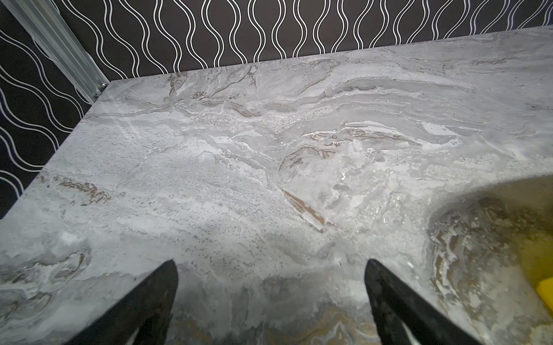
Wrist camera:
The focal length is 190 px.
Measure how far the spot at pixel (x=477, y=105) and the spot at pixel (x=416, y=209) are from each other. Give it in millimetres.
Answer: 191
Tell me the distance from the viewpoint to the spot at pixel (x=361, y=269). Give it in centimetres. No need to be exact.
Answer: 14
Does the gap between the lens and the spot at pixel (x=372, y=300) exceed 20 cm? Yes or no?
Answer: no
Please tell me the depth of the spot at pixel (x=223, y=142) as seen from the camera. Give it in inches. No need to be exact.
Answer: 9
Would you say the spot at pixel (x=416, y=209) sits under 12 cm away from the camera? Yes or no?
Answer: no
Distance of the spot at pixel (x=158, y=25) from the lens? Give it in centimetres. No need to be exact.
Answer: 35
